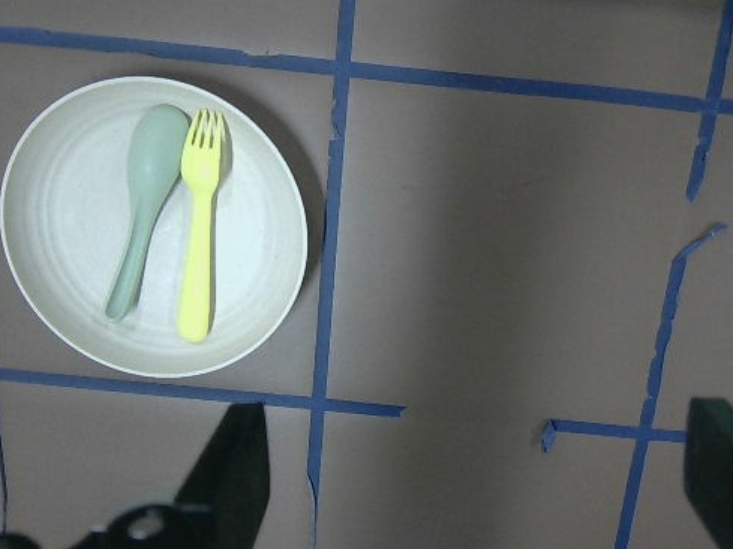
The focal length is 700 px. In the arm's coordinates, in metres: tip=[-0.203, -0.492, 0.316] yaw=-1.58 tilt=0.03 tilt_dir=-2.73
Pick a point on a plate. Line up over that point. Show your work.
Plate: at (69, 236)
Where the gripper would land: (446, 194)
Offset right in the picture ≈ -0.255 m
Offset up in the picture ≈ -0.023 m
Picture right, in the arm's axes = (cos(yaw), sin(yaw)) = (cos(-1.58), sin(-1.58)) = (-0.009, -1.000)
Picture up, in the arm's axes = (-sin(yaw), cos(yaw)) = (1.000, -0.009)
Move = offset right * picture right + offset up * picture up = -0.255 * (-0.009, -1.000) + (-0.023) * (1.000, -0.009) = (-0.021, 0.255) m
New position = tip + move = (-0.203, -0.492) + (-0.021, 0.255) = (-0.224, -0.237) m
Distance to move = sqrt((-0.021)^2 + 0.255^2) = 0.256 m
Lined up already (within 0.02 m)? 0.256 >= 0.02, so no
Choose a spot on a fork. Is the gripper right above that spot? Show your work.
Fork: at (200, 243)
Where the gripper would land: (446, 194)
Offset right in the picture ≈ -0.162 m
Offset up in the picture ≈ -0.026 m
Picture right, in the arm's axes = (cos(yaw), sin(yaw)) = (cos(-1.58), sin(-1.58)) = (-0.009, -1.000)
Picture up, in the arm's axes = (-sin(yaw), cos(yaw)) = (1.000, -0.009)
Move = offset right * picture right + offset up * picture up = -0.162 * (-0.009, -1.000) + (-0.026) * (1.000, -0.009) = (-0.025, 0.162) m
New position = tip + move = (-0.203, -0.492) + (-0.025, 0.162) = (-0.228, -0.330) m
Distance to move = sqrt((-0.025)^2 + 0.162^2) = 0.164 m
Lined up (within 0.02 m)? 0.164 >= 0.02, so no
